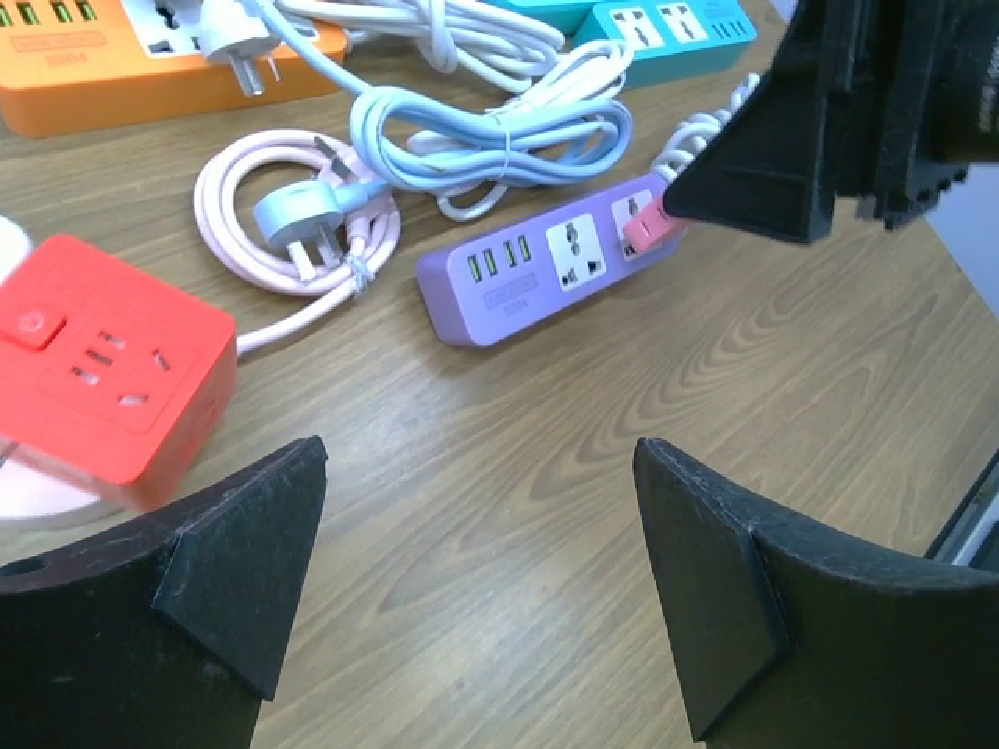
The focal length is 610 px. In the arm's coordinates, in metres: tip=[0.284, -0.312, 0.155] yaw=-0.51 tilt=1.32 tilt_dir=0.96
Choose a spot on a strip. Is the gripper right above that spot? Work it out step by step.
Strip: pixel (539, 270)
Spot straight below the gripper: (368, 539)
Error right in the picture ~ 0.066 m
Error up in the picture ~ 0.131 m
Picture right, in the arm's axes = (cos(yaw), sin(yaw)) = (cos(-0.51), sin(-0.51)) = (0.873, -0.488)
Picture up, in the arm's axes = (-sin(yaw), cos(yaw)) = (0.488, 0.873)
Move = error right * picture right + error up * picture up = 0.066 * (0.873, -0.488) + 0.131 * (0.488, 0.873) = (0.122, 0.082) m
Target = tip + move = (0.284, -0.312) + (0.122, 0.082) = (0.406, -0.230) m
Distance to move = sqrt(0.122**2 + 0.082**2) = 0.147 m
Lined up (within 0.02 m)? 0.147 >= 0.02, so no
